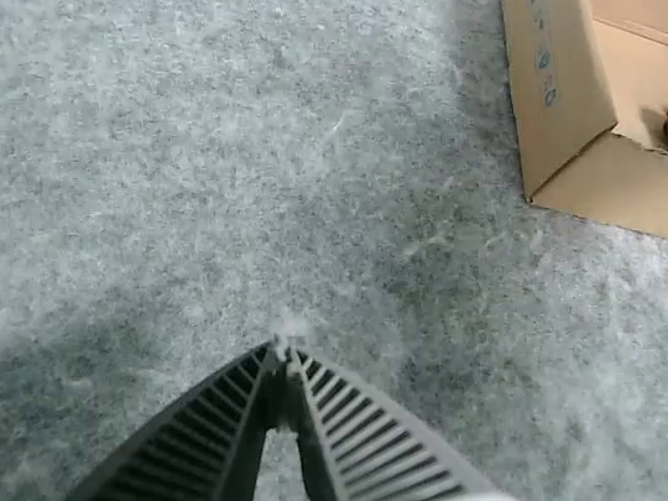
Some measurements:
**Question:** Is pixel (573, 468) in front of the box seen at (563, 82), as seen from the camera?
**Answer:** Yes

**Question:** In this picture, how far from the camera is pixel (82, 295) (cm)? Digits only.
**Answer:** 17.3

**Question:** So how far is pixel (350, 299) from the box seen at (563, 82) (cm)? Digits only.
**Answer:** 13.3

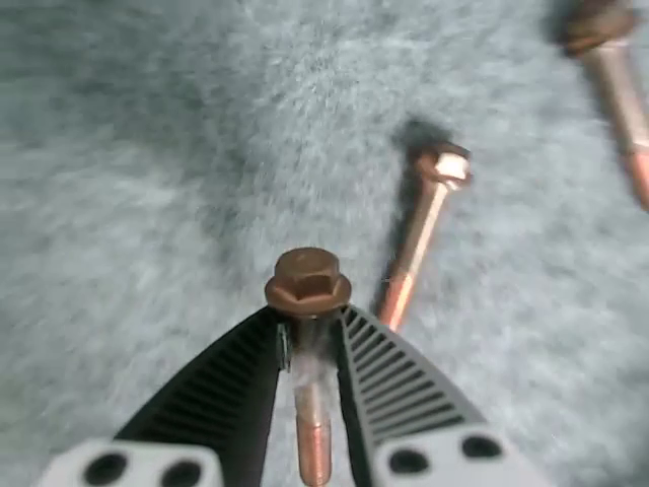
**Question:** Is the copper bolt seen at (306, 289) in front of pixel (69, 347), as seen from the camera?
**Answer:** Yes

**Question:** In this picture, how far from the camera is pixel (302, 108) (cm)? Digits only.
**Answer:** 14.4

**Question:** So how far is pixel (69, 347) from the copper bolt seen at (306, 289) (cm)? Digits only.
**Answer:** 12.9

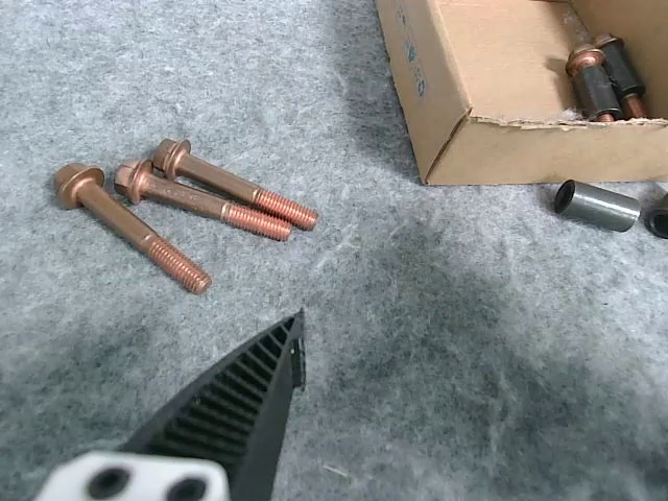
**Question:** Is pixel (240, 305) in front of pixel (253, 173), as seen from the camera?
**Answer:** Yes

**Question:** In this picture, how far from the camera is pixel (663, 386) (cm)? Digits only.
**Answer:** 20.3

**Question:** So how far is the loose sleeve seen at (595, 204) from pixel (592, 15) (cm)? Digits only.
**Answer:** 16.2

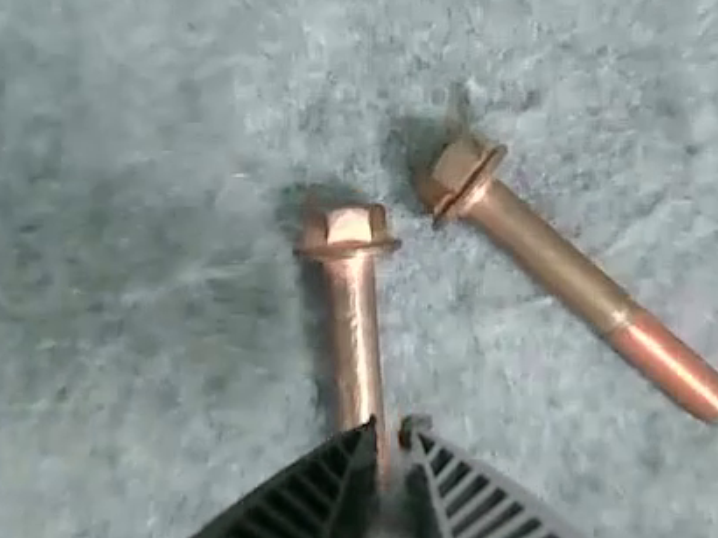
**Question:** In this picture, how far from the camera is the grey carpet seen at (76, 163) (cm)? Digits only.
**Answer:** 17.1

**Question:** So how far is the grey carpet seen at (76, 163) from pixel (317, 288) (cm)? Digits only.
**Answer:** 5.6

